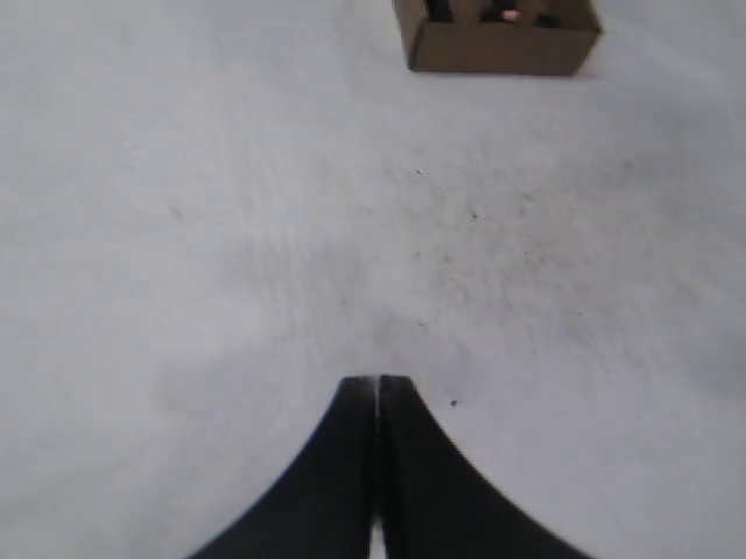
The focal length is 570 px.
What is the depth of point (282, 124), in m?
0.439
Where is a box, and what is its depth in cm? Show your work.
Pixel: (494, 48)
Edge pixels: (401, 38), (598, 38)
Size in pixels = 598 - 401 = 197 px
Real size ≈ 16.6 cm
Depth = focal length · real size / size in pixels = 570 · 16.6 / 197 = 48.0 cm
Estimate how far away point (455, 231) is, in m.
0.418
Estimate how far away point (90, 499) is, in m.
0.308
